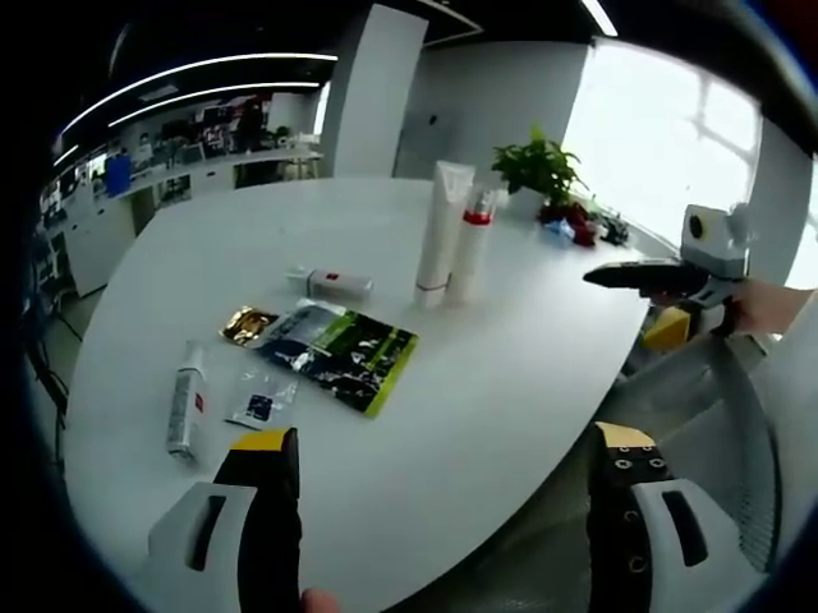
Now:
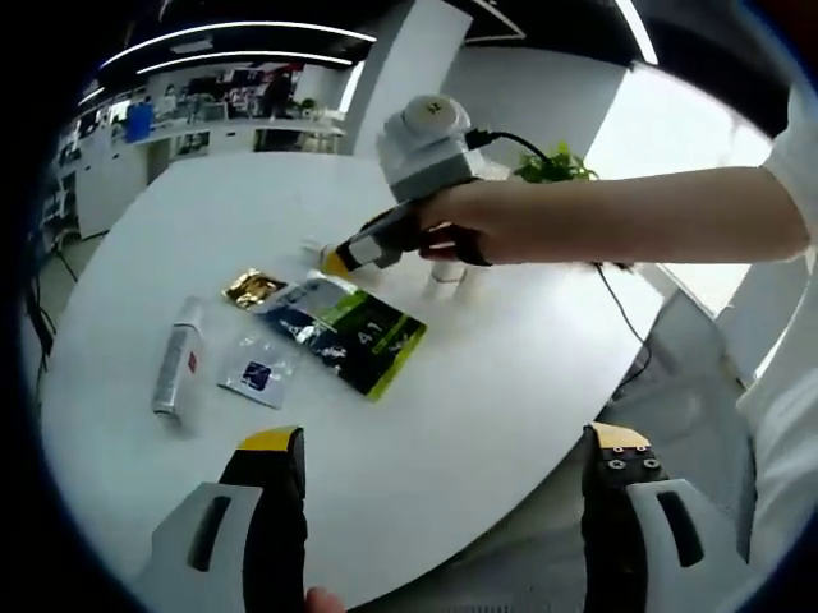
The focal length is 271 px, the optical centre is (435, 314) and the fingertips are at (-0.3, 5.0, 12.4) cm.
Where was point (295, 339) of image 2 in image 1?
[292, 367]
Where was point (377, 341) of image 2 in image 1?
[370, 358]
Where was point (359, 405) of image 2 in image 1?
[358, 423]
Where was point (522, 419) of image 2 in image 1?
[523, 416]
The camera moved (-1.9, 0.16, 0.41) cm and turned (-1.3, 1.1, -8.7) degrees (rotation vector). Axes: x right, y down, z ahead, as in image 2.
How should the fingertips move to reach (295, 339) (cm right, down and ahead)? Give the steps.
In image 1: (292, 367)
Lens distortion: too large to triangulate
Depth by eye ≈ 22.3 cm
Right of the camera ≈ -12.8 cm
Down from the camera ≈ 2.2 cm
Offset = (right, down, depth) - fingertips = (-12.8, 2.2, 22.3) - (-0.3, 5.0, 12.4) = (-12.5, -2.8, 9.9) cm
If I closed now, would that point be between the fingertips? no
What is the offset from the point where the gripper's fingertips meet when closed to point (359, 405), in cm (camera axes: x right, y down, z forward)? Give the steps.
In image 1: (358, 423)
Lens distortion: too large to triangulate
Depth by eye ≈ 20.3 cm
Right of the camera ≈ -6.1 cm
Down from the camera ≈ 7.3 cm
Offset = (right, down, depth) - fingertips = (-6.1, 7.3, 20.3) - (-0.3, 5.0, 12.4) = (-5.8, 2.3, 7.9) cm
If I closed now, would that point be between the fingertips? no
